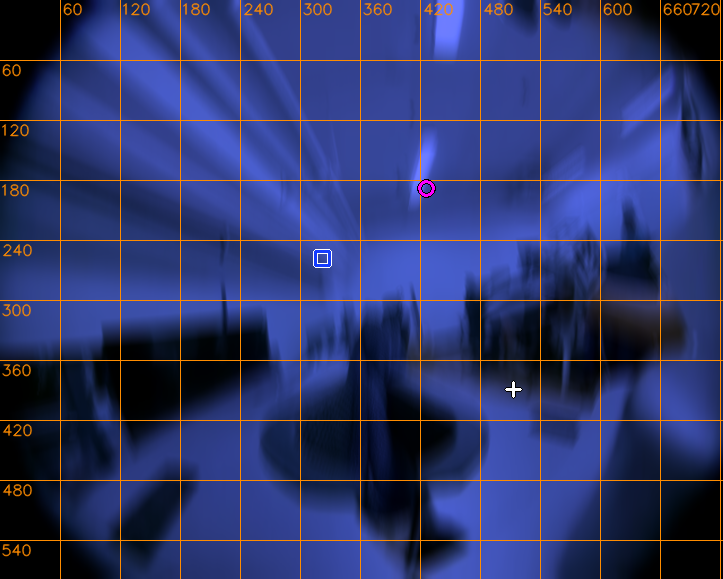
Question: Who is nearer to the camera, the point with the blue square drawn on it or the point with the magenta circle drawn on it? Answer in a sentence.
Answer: The point with the blue square drawn on it.

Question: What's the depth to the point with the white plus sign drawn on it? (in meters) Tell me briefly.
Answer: Depth: 1.37 meters.

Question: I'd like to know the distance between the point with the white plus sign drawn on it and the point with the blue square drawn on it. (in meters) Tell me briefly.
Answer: Approximately 2.93 meters.

